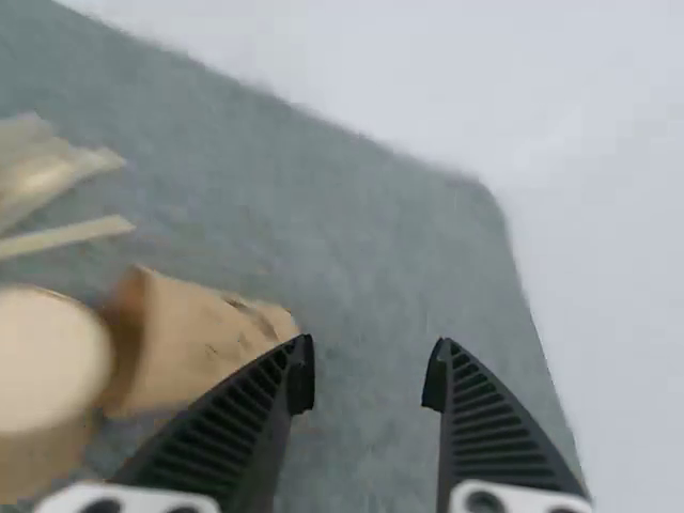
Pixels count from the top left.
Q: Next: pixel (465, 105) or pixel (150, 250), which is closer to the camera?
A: Pixel (150, 250)
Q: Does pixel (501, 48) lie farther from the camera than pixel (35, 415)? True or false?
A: True
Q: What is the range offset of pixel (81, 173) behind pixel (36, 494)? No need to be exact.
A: 8 centimetres
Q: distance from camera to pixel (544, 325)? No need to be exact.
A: 50 centimetres
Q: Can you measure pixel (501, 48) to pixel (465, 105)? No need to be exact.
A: 7 centimetres
